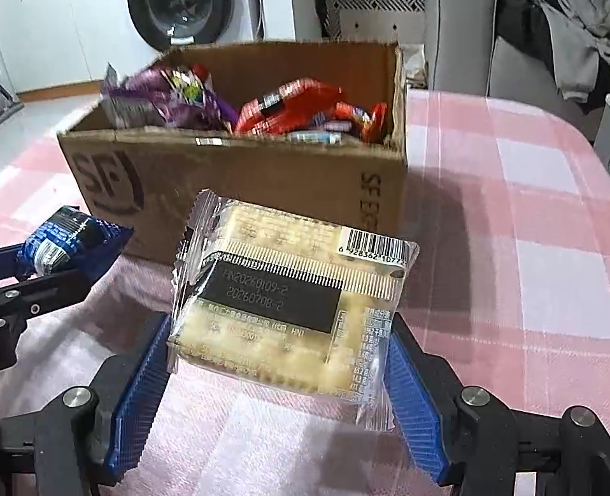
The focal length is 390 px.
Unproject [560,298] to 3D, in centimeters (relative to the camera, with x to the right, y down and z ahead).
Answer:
(18.9, 3.9, 24.1)

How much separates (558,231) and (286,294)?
280 mm

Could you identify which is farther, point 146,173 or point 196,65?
point 196,65

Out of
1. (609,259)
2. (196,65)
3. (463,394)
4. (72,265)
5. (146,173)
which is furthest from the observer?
(196,65)

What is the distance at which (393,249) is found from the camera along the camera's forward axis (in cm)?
13.9

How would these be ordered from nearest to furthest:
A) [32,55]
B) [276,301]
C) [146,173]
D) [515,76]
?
[276,301]
[146,173]
[515,76]
[32,55]

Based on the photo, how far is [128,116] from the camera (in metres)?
0.218

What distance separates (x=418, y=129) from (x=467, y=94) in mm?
1153

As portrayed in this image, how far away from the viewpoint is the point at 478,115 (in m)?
0.438

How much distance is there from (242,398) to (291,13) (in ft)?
5.735

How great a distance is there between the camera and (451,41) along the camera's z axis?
1.206 meters

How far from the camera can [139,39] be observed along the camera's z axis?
174.4 centimetres

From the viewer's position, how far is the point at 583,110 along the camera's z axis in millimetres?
1153

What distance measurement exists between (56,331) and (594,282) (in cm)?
41.2

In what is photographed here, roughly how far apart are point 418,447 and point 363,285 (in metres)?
0.061

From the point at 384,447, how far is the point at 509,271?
16.0cm

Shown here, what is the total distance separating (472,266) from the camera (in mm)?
269

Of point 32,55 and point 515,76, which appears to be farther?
point 32,55

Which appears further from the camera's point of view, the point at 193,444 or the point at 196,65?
the point at 196,65

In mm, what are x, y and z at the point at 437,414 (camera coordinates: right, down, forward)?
(28, 35, 74)

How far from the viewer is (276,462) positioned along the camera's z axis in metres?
0.181

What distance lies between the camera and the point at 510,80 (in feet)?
4.018

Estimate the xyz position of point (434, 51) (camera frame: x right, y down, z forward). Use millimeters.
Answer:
(518, -750, 1320)
